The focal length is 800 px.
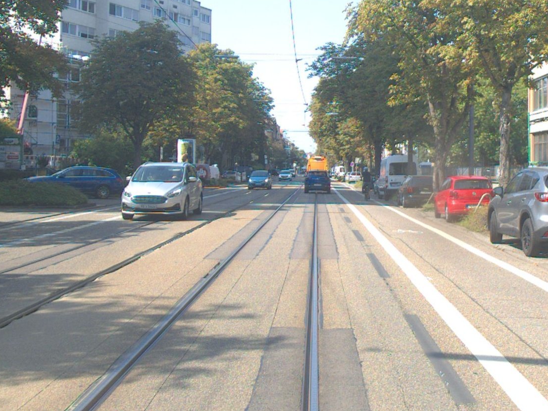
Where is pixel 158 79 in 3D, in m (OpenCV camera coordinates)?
(-7.46, -7.81, 52.67)

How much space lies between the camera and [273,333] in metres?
7.44

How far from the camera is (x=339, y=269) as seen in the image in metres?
12.1

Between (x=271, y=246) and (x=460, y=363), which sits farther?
(x=271, y=246)

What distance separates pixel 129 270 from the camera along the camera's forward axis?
1195 centimetres

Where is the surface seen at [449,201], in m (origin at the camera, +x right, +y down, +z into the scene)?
(5.65, -0.12, 25.33)

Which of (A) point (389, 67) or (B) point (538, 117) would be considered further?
(B) point (538, 117)

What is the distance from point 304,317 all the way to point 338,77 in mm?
53507

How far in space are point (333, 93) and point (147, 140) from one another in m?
15.8

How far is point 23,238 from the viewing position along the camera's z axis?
1750 centimetres

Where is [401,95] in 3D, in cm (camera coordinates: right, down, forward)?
(567, -466, 3525)

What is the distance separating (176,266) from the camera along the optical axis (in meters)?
12.5

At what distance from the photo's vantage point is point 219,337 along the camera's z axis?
7.30m

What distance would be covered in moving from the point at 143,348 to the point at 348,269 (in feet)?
18.8

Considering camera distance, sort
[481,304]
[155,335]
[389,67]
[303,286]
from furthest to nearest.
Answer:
[389,67]
[303,286]
[481,304]
[155,335]

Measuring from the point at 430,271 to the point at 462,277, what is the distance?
694mm

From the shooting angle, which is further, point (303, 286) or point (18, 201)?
point (18, 201)

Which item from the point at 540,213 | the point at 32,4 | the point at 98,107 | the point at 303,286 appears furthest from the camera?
the point at 98,107

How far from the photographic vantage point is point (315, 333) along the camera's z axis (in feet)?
25.2

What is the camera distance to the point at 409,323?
7881 millimetres

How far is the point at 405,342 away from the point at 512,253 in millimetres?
9197

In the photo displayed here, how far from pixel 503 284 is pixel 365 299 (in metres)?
2.61

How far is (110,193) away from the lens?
128 ft
